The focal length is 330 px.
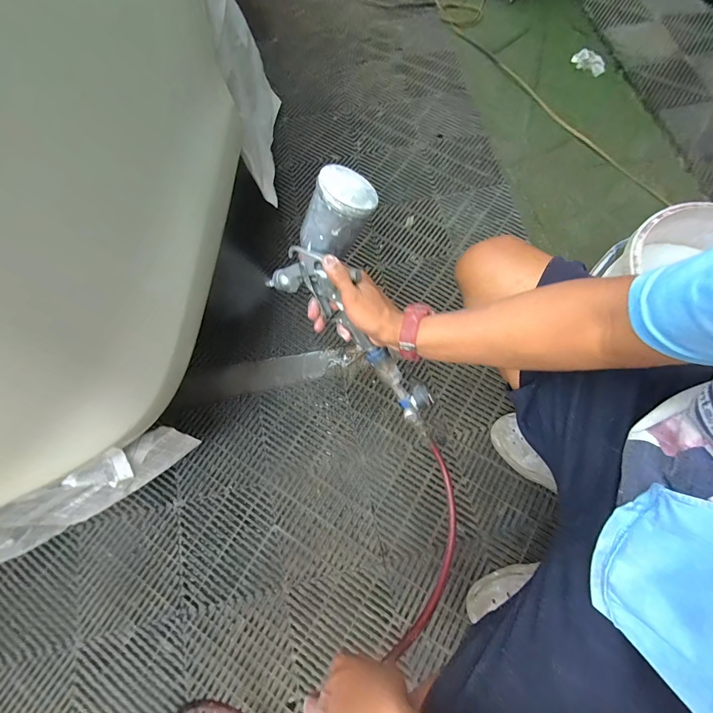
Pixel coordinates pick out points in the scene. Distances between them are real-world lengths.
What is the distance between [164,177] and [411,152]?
700mm

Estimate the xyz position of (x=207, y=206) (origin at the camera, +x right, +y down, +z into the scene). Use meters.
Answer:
(-0.300, -0.302, 0.670)

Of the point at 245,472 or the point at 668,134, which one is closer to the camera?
the point at 245,472

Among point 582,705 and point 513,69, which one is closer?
point 582,705

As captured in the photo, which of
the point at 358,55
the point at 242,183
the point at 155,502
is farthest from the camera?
the point at 358,55

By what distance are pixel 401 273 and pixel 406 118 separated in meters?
0.568

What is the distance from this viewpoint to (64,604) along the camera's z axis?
65.4 cm

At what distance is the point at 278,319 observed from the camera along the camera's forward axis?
0.840 metres

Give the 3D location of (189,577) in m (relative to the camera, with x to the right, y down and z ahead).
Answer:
(-0.334, 0.440, 0.664)

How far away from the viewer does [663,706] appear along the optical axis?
283mm

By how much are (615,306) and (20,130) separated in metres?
0.858

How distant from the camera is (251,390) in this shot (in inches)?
31.03

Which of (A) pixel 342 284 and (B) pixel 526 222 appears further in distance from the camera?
(B) pixel 526 222

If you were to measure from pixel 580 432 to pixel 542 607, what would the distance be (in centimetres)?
19.0

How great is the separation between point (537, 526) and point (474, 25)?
157.2 centimetres

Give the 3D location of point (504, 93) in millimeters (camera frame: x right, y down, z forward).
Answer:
(473, -838, 1060)

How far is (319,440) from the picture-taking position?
739mm

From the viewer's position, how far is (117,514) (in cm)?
69.5

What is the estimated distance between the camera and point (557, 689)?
11.85 inches

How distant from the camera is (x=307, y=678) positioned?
0.599 meters

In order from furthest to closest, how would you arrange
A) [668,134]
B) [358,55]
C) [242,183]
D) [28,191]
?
[358,55], [668,134], [242,183], [28,191]

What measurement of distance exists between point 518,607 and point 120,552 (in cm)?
74.8

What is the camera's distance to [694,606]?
22.1 centimetres
